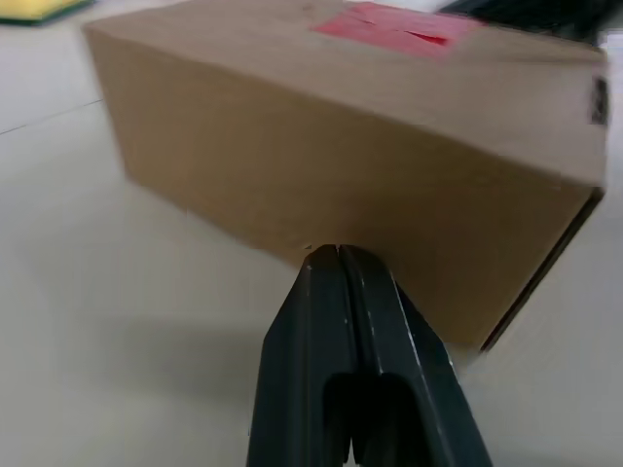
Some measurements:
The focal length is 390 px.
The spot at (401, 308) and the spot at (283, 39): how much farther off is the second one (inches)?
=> 1.9
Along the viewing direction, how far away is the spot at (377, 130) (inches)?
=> 3.0
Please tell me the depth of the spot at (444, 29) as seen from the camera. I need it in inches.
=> 5.5
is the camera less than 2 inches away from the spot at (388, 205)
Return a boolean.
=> False
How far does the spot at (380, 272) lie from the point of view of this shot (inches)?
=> 2.9
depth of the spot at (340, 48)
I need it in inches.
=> 4.4
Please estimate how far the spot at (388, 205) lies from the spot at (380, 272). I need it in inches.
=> 0.6
